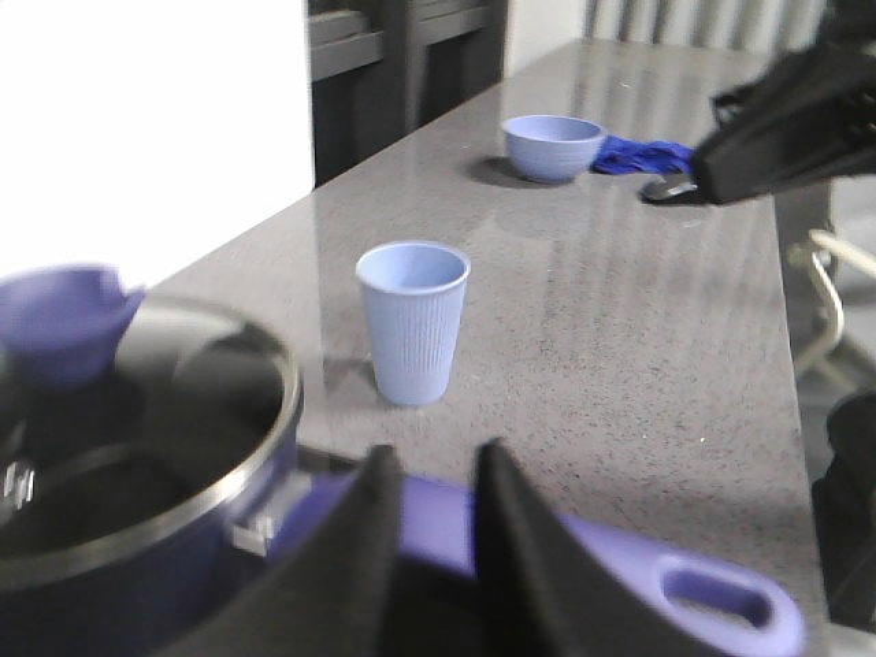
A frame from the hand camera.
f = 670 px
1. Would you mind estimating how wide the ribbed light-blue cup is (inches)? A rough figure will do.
3in
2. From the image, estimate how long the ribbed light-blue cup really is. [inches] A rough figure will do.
5in
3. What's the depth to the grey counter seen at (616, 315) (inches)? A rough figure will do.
26in
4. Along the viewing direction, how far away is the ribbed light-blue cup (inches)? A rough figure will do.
19in
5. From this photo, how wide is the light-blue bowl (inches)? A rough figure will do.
5in
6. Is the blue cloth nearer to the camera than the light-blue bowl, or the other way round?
the light-blue bowl
